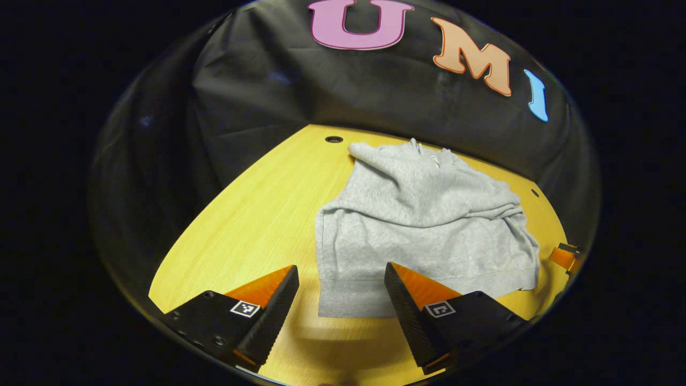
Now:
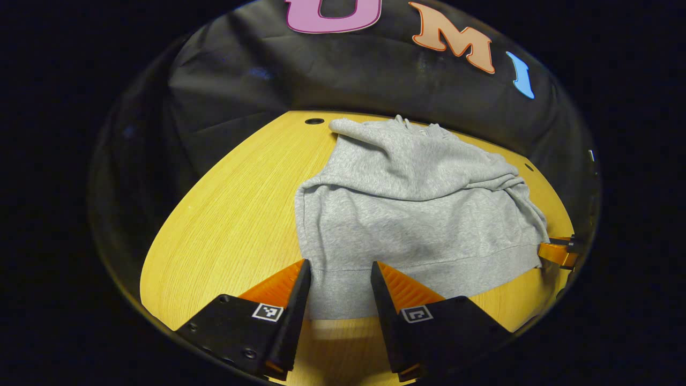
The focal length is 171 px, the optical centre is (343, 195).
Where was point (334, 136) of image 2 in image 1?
[352, 159]
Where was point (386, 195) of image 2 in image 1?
[393, 221]
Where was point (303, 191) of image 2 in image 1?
[323, 212]
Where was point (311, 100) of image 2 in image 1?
[331, 117]
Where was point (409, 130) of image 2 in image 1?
[421, 156]
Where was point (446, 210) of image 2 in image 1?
[444, 236]
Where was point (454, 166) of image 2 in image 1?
[457, 196]
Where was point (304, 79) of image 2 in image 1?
[327, 95]
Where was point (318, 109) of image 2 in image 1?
[337, 125]
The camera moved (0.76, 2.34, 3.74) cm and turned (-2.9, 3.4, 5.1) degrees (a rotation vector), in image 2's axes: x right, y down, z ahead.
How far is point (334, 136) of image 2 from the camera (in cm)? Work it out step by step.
In image 1: (352, 159)
Lens distortion: too large to triangulate
Depth by eye: about 34.9 cm
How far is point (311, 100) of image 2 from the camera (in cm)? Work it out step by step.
In image 1: (331, 117)
Lens distortion: too large to triangulate
Depth by eye: about 46.0 cm
